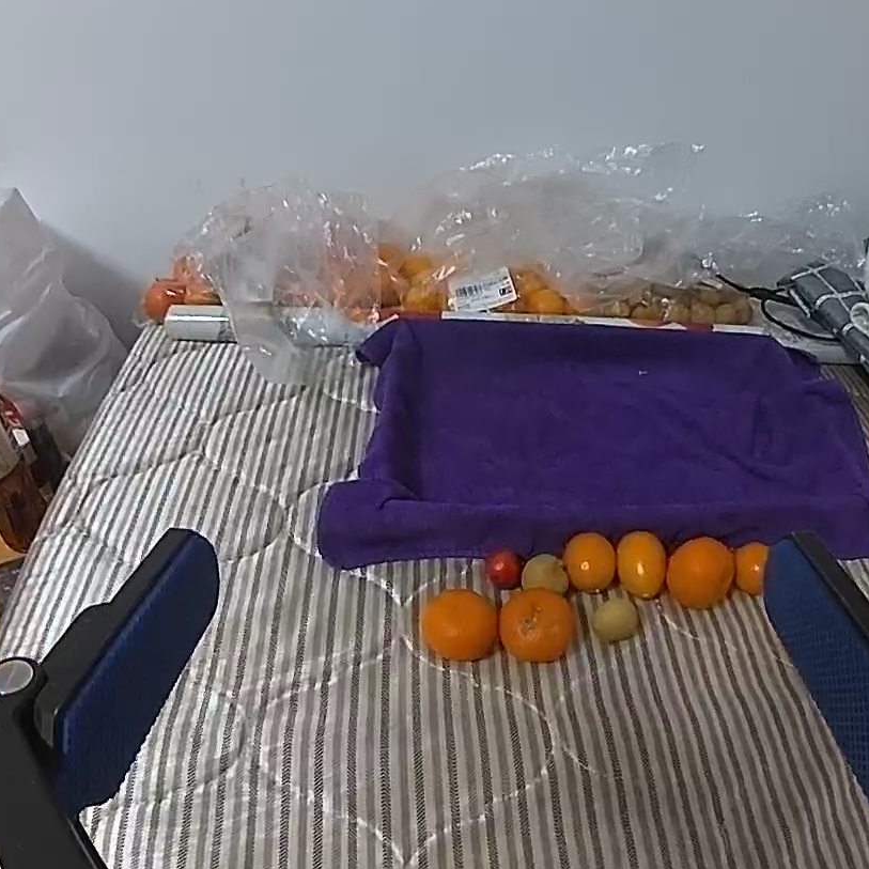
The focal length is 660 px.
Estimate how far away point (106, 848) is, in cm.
19.9
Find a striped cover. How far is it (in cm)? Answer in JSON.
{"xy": [339, 809], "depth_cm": 24.4}
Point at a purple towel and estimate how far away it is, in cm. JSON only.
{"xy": [523, 437], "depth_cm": 47.2}
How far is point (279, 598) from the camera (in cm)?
34.4
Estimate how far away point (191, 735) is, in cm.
26.2
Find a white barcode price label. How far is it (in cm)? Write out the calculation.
Location: (493, 288)
Opposite edges: (449, 297), (514, 285)
Apparent span = √((514 - 449)² + (297 - 285)²) = 66 px
Actual span ≈ 6.0 cm
Depth = focal length × actual span / apparent span = 660 × 6.0 / 66 = 60.0 cm
